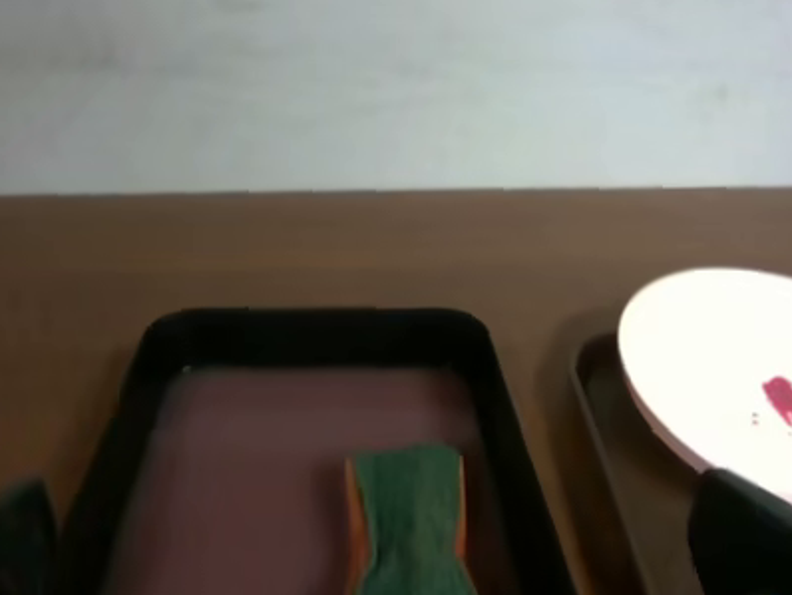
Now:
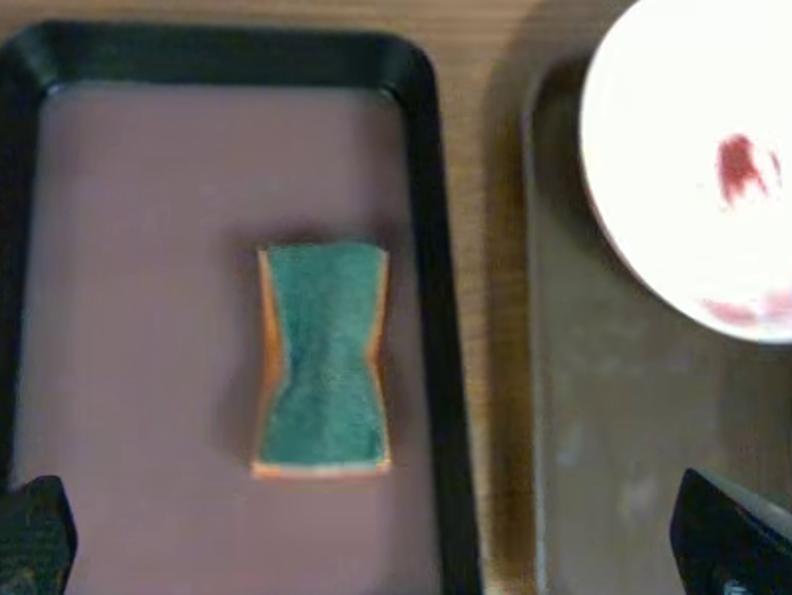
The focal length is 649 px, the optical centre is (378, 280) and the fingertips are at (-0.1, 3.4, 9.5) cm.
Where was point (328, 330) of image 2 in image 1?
[413, 513]
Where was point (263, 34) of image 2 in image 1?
[351, 314]
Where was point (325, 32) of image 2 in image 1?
[399, 310]
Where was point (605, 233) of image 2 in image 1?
[678, 449]
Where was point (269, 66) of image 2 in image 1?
[353, 350]
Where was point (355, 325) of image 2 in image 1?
[439, 509]
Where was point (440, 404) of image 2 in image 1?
out of view
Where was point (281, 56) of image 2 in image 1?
[363, 339]
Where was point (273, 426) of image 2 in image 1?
out of view
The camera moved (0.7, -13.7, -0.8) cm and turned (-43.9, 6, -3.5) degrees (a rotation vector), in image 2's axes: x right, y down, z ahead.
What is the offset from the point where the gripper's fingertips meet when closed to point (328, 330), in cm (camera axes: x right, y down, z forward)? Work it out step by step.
Match in image 1: (413, 513)
Lens distortion: small
With the camera's turn undone = (413, 513) rotated by (43.9, -6, 3.5) degrees = (343, -12)
Shift in y = -12 - 330 = -342 px
Pixels from centre = -12 - 280 = -292 px
Depth = (focal length · move down - pixels from centre · move ahead) / shift = (649 · (-13.7) - (-292) · (-0.8)) / (-342) = (-8891.3 - 233.6) / (-342) = -9124.9 / (-342) = 26.7 cm
Right of the camera = (x - centre x) · depth / focal length = (328 - 378) · 26.7 / 649 = -2.1 cm
Down from the camera = (y - centre y) · depth / focal length = (330 - 280) · 26.7 / 649 = 2.1 cm
From the fingertips = (right, down, depth) - fingertips = (-2.1, 2.1, 26.7) - (-0.1, 3.4, 9.5) = (-2.0, -1.3, 17.2) cm
Would the fingertips close on that exact spot? no
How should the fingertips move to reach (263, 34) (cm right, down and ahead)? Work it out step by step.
Match in image 1: (351, 314)
Lens distortion: small
With the camera's turn undone = (351, 314) rotated by (43.9, -6, 3.5) degrees = (275, -292)
Shift in y = -292 - 34 = -326 px
Pixels from centre = -292 - 280 = -572 px
Depth = (focal length · move down - pixels from centre · move ahead) / shift = (649 · (-13.7) - (-572) · (-0.8)) / (-326) = (-8891.3 - 457.6) / (-326) = -9348.9 / (-326) = 28.7 cm
Right of the camera = (x - centre x) · depth / focal length = (263 - 378) · 28.7 / 649 = -5.1 cm
Down from the camera = (y - centre y) · depth / focal length = (34 - 280) · 28.7 / 649 = -10.9 cm
From the fingertips = (right, down, depth) - fingertips = (-5.1, -10.9, 28.7) - (-0.1, 3.4, 9.5) = (-5.0, -14.3, 19.2) cm
Would the fingertips close on that exact spot? no
